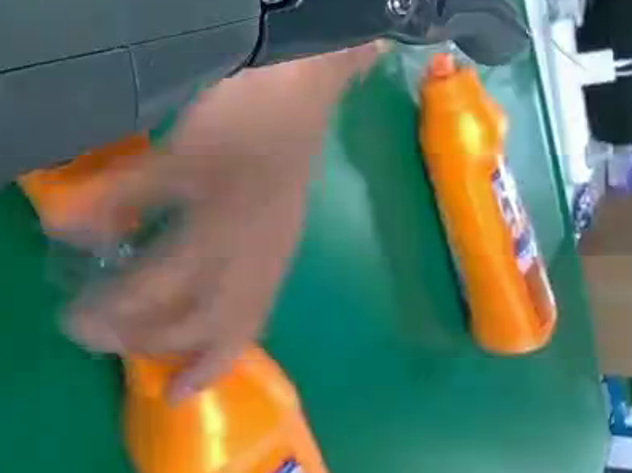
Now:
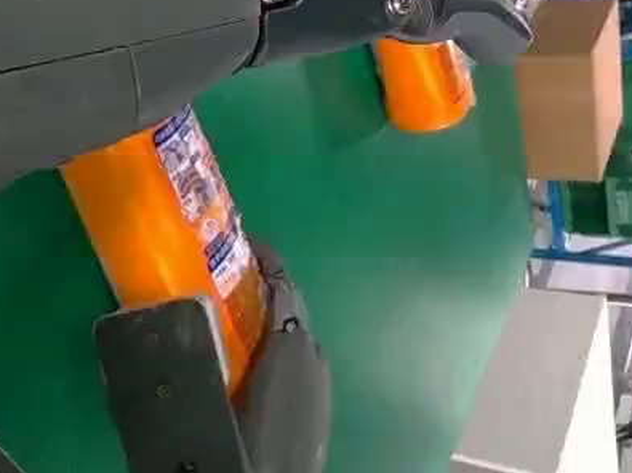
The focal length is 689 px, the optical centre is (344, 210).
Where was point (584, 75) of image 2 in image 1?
out of view
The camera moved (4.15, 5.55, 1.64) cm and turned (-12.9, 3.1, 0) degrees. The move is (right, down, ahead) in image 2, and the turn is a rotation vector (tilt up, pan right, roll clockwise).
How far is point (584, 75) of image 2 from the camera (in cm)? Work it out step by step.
Match in image 1: out of view, so can't triangulate
Depth by eye ≈ 87.6 cm
